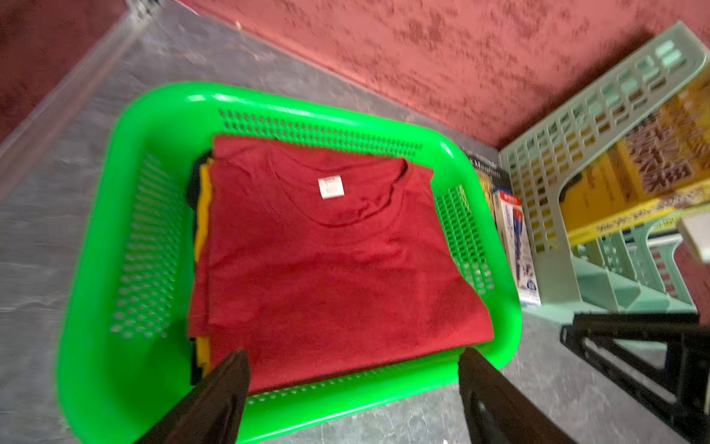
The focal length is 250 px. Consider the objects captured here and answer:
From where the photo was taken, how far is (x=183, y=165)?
0.829 ft

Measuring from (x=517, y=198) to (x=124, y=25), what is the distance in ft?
2.275

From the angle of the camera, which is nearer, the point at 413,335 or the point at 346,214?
the point at 413,335

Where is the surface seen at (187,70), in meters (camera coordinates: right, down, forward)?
(-0.227, -0.193, 0.342)

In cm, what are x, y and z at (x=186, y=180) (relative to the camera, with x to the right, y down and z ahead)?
(-17.4, -3.8, 26.0)

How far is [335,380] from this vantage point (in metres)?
0.195

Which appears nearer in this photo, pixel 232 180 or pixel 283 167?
pixel 232 180

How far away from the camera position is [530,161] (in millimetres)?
475

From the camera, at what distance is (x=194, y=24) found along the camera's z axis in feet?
1.234

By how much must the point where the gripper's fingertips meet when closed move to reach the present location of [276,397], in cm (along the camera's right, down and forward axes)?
(-5.4, 6.6, 7.9)

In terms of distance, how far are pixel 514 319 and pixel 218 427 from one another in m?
0.297

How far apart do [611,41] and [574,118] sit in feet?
0.365

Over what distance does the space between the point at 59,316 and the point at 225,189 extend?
0.164 metres

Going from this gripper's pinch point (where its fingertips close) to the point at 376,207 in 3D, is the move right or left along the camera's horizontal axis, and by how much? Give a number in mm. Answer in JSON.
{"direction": "right", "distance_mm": 28}

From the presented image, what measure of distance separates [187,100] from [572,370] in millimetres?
624

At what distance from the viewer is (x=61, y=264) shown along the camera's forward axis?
8.65 inches

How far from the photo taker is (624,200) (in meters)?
0.332

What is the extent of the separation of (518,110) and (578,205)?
0.751 ft

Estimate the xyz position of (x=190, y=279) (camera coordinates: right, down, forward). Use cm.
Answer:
(-15.7, 5.4, 24.2)

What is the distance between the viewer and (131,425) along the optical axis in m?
0.135

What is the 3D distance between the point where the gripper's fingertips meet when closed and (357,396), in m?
0.111

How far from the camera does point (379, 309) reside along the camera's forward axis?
241 millimetres

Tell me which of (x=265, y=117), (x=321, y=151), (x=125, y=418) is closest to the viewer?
(x=125, y=418)

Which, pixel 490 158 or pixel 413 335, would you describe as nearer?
pixel 413 335

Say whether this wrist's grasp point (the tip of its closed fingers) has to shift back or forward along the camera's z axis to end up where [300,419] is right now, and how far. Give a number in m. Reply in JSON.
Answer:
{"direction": "forward", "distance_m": 0.071}

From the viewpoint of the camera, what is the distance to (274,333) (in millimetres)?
201

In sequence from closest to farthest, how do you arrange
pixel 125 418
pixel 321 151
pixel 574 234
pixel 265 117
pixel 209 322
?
pixel 125 418 → pixel 209 322 → pixel 265 117 → pixel 321 151 → pixel 574 234
